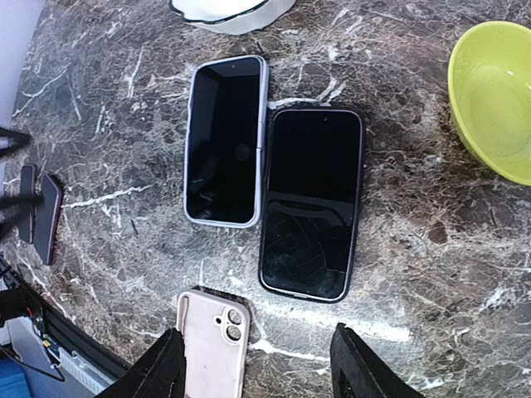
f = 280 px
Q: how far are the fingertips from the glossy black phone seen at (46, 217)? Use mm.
438 millimetres

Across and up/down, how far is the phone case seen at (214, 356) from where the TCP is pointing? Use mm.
Left: 45 millimetres, then down: 168 millimetres

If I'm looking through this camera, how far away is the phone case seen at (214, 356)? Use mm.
258 millimetres

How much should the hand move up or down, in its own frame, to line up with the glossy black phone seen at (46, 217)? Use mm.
Down: 98 millimetres

